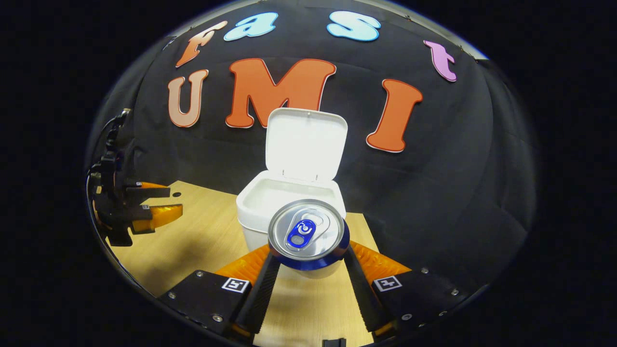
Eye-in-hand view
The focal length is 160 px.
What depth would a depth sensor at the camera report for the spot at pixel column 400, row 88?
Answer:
372 mm
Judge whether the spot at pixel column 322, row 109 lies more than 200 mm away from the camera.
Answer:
yes
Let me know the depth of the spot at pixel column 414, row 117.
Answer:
428 mm
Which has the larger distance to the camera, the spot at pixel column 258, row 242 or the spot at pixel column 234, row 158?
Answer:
the spot at pixel column 234, row 158
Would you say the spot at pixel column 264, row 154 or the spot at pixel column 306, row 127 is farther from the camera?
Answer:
the spot at pixel column 264, row 154
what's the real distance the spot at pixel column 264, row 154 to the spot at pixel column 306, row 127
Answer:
269 mm
